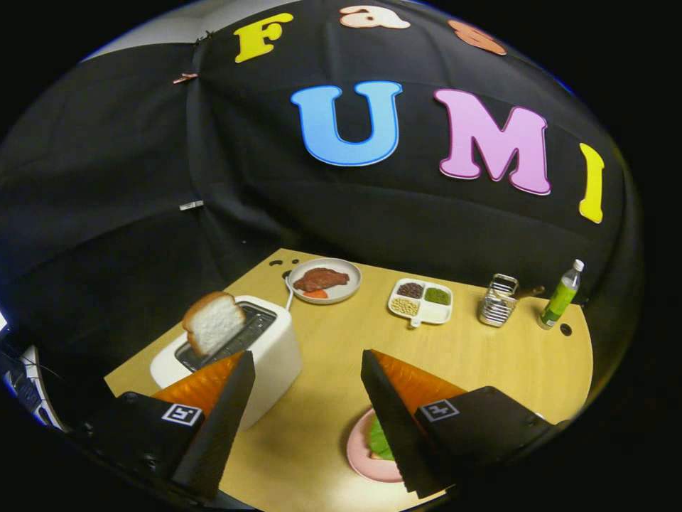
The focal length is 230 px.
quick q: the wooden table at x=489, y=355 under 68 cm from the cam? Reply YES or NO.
YES
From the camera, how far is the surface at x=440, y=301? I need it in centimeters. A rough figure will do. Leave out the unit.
53
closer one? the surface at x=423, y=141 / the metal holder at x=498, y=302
metal holder at x=498, y=302
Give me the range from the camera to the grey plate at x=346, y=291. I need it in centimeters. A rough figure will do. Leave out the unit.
60
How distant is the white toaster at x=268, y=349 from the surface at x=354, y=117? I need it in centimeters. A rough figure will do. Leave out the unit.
66
